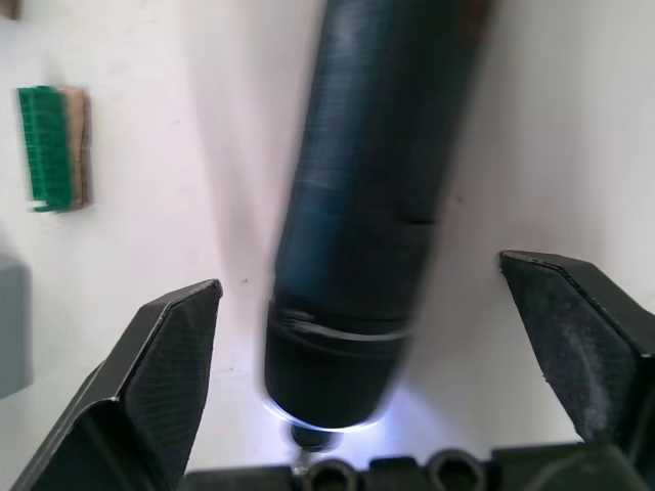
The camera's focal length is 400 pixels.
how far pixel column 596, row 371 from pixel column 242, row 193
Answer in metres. 0.110 meters
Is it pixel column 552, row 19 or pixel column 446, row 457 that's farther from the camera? Pixel column 552, row 19
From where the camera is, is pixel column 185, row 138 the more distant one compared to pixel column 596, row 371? Yes
